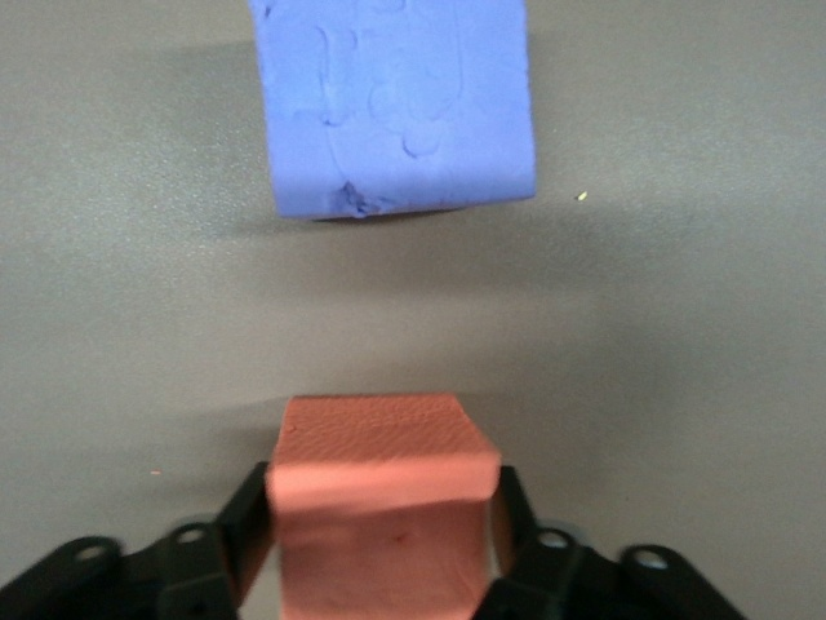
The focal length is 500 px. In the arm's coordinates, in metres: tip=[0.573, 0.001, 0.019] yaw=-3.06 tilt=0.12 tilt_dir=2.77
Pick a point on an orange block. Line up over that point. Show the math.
Orange block: at (382, 454)
Spot straight below the gripper: (385, 504)
Offset right in the picture ≈ -0.001 m
Offset up in the picture ≈ 0.030 m
Picture right, in the arm's axes = (cos(yaw), sin(yaw)) = (cos(-3.06), sin(-3.06)) = (-0.997, -0.082)
Picture up, in the arm's axes = (-sin(yaw), cos(yaw)) = (0.082, -0.997)
Move = offset right × picture right + offset up × picture up = -0.001 × (-0.997, -0.082) + 0.030 × (0.082, -0.997) = (0.003, -0.030) m
Goal = tip + move = (0.573, 0.001) + (0.003, -0.030) = (0.576, -0.029) m
Length of the move = √(0.003² + (-0.030)²) = 0.030 m
Lined up before moving (within 0.02 m)? 0.030 ≥ 0.02, so no
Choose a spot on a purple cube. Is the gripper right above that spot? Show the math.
Purple cube: at (396, 103)
Spot straight below the gripper: (385, 504)
Offset right in the picture ≈ 0.004 m
Offset up in the picture ≈ 0.116 m
Picture right, in the arm's axes = (cos(yaw), sin(yaw)) = (cos(-3.06), sin(-3.06)) = (-0.997, -0.082)
Picture up, in the arm's axes = (-sin(yaw), cos(yaw)) = (0.082, -0.997)
Move = offset right × picture right + offset up × picture up = 0.004 × (-0.997, -0.082) + 0.116 × (0.082, -0.997) = (0.006, -0.116) m
Goal = tip + move = (0.573, 0.001) + (0.006, -0.116) = (0.579, -0.115) m
Length of the move = √(0.006² + (-0.116)²) = 0.116 m
Lined up (within 0.02 m)? 0.116 ≥ 0.02, so no
